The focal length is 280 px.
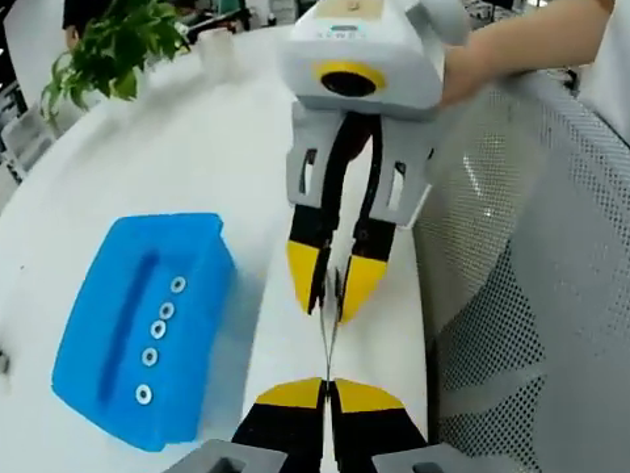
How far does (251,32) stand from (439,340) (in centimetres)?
167.6

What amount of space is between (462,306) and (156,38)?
2.301 ft

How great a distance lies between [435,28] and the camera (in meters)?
0.081

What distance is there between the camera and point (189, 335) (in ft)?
0.497

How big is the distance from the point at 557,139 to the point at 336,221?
0.176m

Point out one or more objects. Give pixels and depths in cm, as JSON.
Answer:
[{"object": "tweezers", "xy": [326, 344], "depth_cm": 17.9}, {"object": "table", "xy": [197, 151], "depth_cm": 36.3}]

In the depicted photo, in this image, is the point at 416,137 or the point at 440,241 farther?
the point at 440,241

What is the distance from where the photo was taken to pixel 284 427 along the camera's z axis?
65 millimetres

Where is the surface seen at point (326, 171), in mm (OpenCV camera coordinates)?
(6, -36, 152)

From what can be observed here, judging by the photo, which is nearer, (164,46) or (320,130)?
(320,130)

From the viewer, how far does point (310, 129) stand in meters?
0.149

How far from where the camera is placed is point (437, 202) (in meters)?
0.244

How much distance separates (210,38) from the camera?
18.19 inches

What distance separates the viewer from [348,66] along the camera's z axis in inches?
3.34

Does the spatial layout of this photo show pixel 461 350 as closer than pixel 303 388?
No

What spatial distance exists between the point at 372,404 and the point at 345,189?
223 millimetres

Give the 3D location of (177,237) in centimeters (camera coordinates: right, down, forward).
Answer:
(-11.6, 0.0, 21.3)

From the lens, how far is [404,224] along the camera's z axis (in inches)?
5.65
